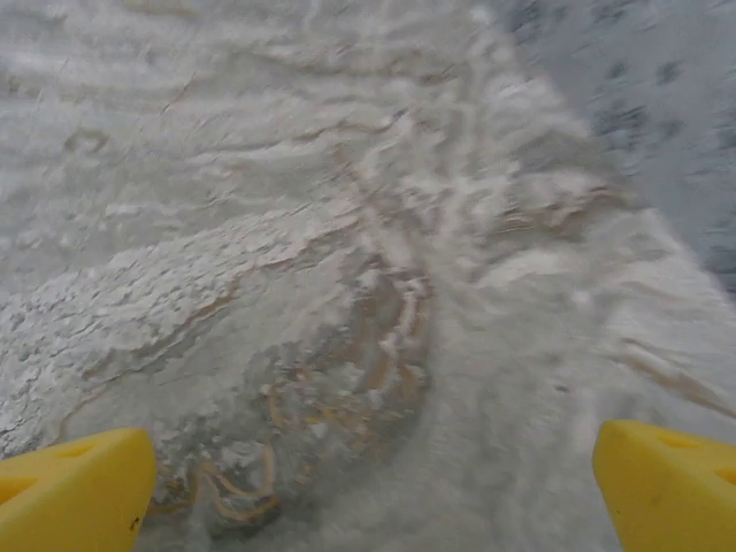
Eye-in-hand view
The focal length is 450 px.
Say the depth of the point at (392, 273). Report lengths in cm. about 16.8cm
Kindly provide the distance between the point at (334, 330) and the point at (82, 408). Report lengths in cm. about 7.6cm
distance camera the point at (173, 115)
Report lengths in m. about 0.185m
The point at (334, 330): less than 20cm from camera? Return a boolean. true
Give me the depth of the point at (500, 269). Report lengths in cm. about 17.9cm
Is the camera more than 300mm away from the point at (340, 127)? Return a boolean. false
